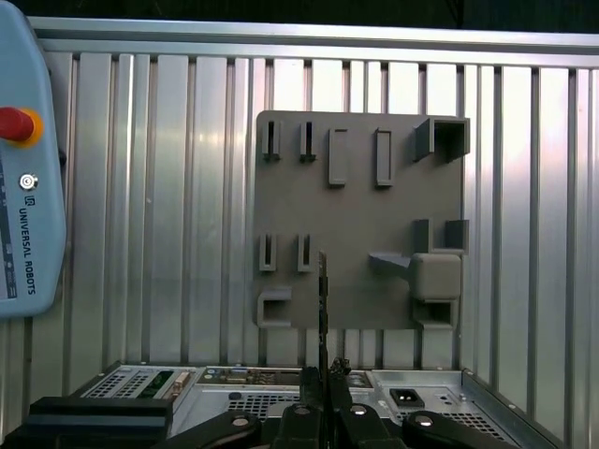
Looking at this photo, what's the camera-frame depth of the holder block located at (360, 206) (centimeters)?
37.0 centimeters.
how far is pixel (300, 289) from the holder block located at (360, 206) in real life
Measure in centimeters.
10.2 centimeters.
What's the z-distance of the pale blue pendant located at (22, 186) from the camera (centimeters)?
33.4 centimeters.
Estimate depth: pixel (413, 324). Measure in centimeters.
37.2 centimeters.
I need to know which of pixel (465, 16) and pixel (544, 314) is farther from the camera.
Pixel (465, 16).
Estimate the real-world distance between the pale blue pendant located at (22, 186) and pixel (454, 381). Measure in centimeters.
44.9 centimeters.
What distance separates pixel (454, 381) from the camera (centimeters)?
36.6 centimeters.
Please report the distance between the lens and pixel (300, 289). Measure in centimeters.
37.0 centimeters.
